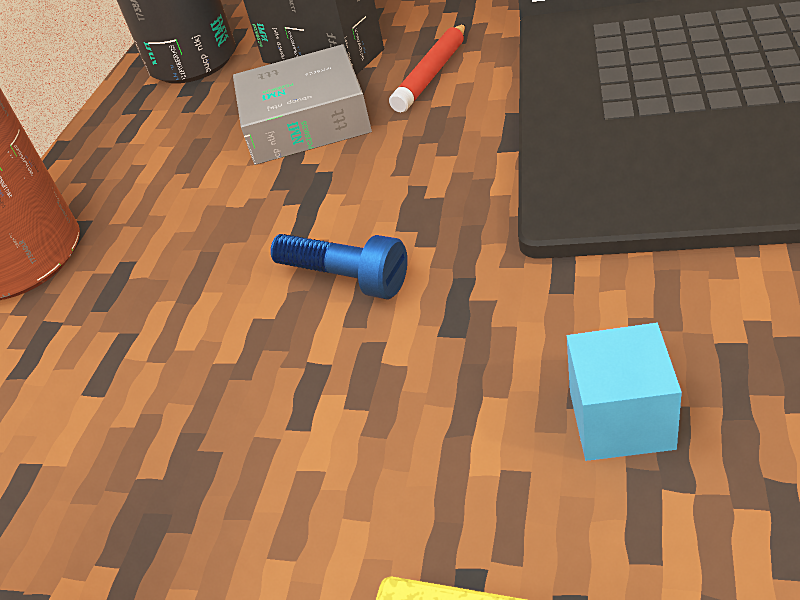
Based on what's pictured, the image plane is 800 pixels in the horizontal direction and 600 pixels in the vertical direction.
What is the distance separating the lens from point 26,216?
1.476 feet

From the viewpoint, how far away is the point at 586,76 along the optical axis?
50.9 cm

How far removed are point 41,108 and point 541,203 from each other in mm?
2138

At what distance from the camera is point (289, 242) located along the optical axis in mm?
429

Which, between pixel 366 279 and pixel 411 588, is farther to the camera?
pixel 366 279

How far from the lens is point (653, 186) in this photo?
42.5 centimetres

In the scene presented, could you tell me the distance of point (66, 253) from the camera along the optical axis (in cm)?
47.9

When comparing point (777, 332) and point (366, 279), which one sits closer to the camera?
point (777, 332)

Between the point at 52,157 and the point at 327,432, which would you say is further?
the point at 52,157

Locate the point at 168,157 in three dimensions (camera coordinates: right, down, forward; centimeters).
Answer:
(-15.2, -9.4, 55.2)

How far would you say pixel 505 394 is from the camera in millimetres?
362

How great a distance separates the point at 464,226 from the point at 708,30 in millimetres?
215

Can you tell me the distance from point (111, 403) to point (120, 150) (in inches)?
9.15

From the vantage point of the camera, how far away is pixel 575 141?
0.464 meters

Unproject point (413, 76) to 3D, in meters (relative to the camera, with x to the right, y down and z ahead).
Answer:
(0.009, -0.145, 0.543)

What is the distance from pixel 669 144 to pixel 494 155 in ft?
0.321

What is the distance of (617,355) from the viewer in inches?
12.63
